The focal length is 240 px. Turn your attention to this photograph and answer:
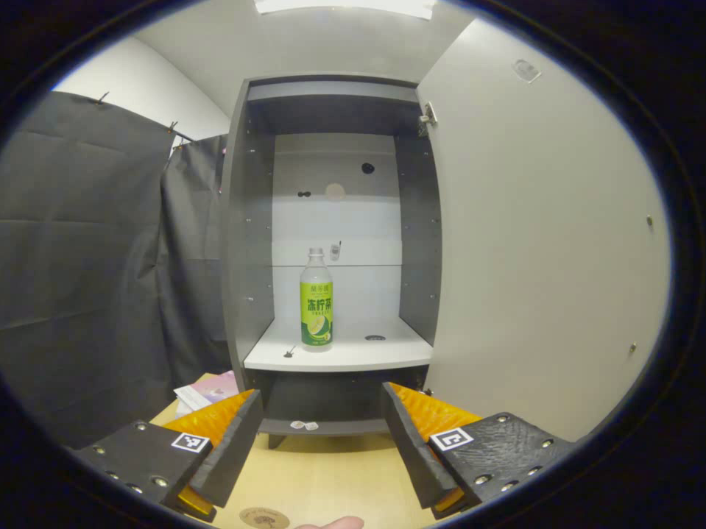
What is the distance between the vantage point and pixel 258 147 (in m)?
0.497

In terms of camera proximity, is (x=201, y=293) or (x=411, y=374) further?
(x=201, y=293)

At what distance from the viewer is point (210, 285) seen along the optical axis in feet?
3.144

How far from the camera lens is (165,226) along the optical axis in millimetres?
930

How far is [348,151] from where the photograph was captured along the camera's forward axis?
2.271 feet

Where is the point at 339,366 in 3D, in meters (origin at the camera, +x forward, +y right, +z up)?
(0.411, -0.021, -0.220)

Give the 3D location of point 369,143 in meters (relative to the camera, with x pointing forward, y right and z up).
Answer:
(0.697, 0.070, 0.461)

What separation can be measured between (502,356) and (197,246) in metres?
1.217

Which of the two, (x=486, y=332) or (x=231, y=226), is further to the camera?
(x=231, y=226)

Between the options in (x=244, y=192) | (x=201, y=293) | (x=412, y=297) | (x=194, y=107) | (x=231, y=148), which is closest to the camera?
(x=231, y=148)

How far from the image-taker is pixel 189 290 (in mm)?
937

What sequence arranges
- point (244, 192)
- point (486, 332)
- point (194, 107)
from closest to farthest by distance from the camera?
point (486, 332), point (244, 192), point (194, 107)

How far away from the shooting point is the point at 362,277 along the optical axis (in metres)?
0.716

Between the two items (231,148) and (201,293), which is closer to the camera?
(231,148)

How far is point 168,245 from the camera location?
929 mm

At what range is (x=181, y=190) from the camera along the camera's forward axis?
98.8 cm

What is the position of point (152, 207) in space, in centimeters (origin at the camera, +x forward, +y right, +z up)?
(88.3, -105.4, 35.9)

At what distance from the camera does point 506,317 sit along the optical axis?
0.798 feet

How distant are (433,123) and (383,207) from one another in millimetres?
366

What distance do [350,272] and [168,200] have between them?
1.094 m

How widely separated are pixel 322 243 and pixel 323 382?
1.643 feet

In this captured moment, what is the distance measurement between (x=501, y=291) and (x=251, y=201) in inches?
19.99

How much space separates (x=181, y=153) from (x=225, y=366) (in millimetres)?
1457
